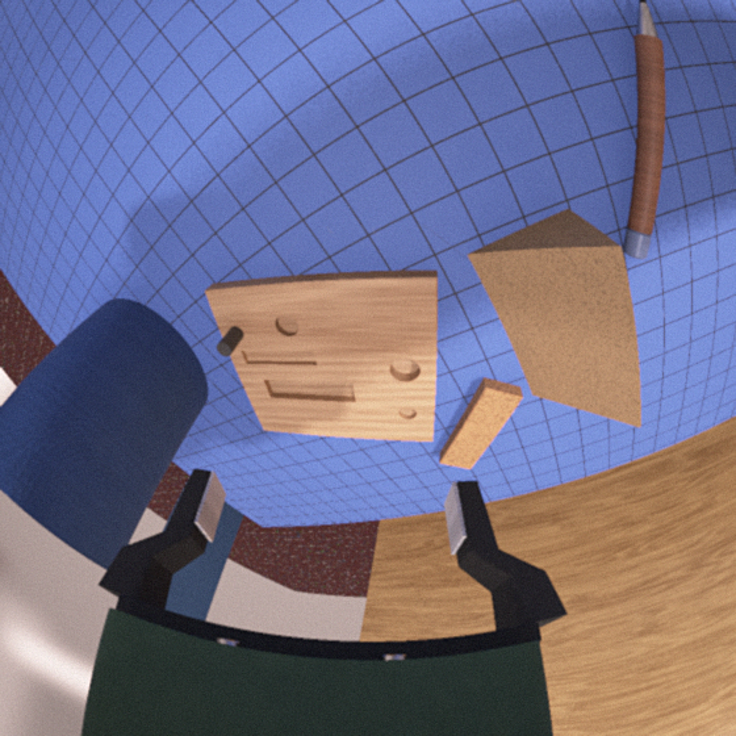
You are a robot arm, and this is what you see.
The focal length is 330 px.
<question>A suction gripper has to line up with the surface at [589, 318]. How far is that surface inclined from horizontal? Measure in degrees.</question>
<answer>43</answer>
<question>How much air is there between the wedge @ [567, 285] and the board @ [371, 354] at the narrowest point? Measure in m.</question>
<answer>0.016</answer>
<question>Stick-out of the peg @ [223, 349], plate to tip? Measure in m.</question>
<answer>0.017</answer>
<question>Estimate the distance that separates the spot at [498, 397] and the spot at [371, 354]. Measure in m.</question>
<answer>0.079</answer>
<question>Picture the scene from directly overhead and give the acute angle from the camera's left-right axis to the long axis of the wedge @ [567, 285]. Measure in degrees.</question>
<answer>55</answer>
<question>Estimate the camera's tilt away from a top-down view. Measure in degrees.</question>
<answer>41</answer>
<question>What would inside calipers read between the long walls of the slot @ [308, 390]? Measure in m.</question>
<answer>0.016</answer>
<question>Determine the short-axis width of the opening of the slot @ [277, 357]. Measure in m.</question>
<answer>0.010</answer>
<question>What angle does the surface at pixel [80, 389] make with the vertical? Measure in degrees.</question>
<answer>0</answer>
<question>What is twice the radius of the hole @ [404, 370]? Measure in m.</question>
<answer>0.017</answer>
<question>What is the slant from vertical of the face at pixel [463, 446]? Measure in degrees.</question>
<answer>90</answer>
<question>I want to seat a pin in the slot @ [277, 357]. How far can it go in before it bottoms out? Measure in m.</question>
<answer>0.003</answer>
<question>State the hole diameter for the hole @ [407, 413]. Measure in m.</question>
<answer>0.011</answer>
